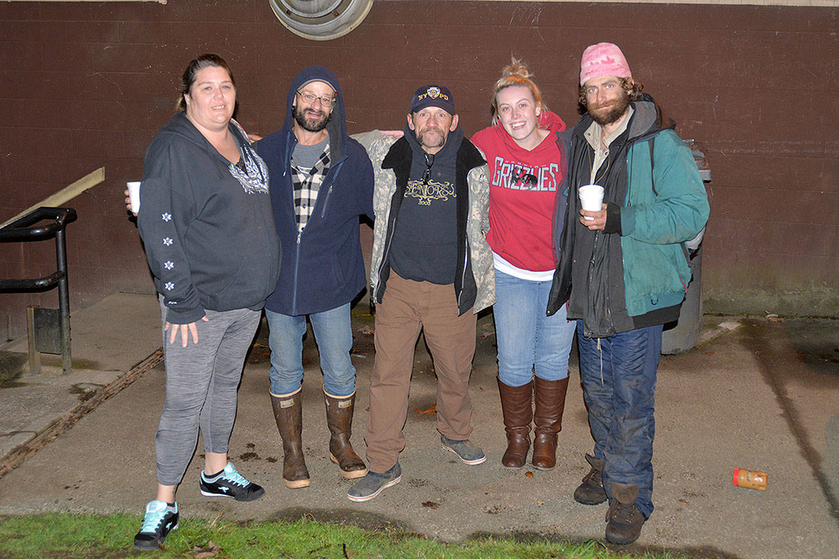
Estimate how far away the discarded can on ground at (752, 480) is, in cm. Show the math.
Endpoints: (733, 476), (767, 482)
True size ~ 19.7 cm
Size in pixels = sqrt((767 - 733)**2 + (482 - 476)**2) = 35 px
Focal length ~ 750 px
Distance from the camera = focal length * true size / size in pixels = 750 * 19.7 / 35 = 422.1 cm
